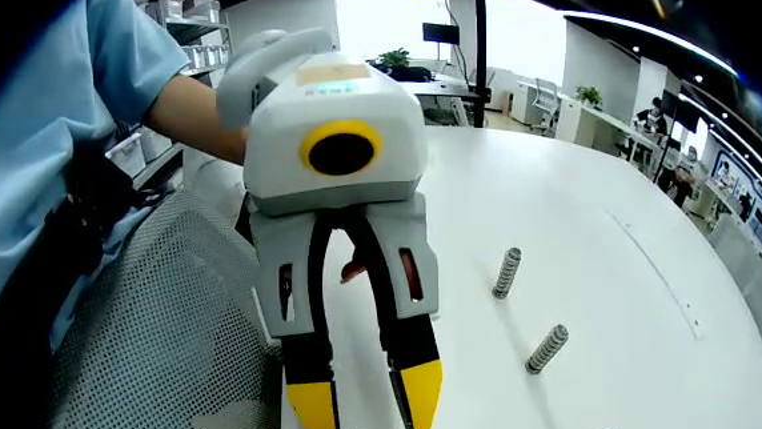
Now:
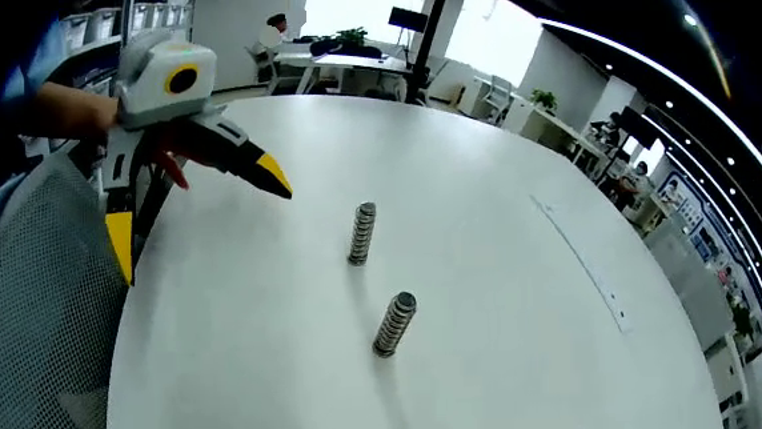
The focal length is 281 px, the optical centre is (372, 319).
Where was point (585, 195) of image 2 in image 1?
[651, 201]
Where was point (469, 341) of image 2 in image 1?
[590, 357]
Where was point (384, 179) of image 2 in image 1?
[496, 214]
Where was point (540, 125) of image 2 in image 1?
[592, 124]
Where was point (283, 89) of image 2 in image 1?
hidden
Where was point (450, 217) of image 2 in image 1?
[558, 247]
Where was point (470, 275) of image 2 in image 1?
[583, 300]
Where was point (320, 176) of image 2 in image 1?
[442, 214]
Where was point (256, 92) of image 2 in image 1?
hidden
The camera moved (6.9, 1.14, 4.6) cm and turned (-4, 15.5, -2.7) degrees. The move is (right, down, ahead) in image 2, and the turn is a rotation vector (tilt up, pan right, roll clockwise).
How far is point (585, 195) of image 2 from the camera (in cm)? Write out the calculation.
Same point in image 1: (651, 201)
Lens distortion: too large to triangulate
Estimated depth ≈ 56.2 cm
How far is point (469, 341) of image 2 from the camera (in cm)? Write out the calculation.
Same point in image 1: (590, 357)
Lens distortion: too large to triangulate
Estimated depth ≈ 22.0 cm
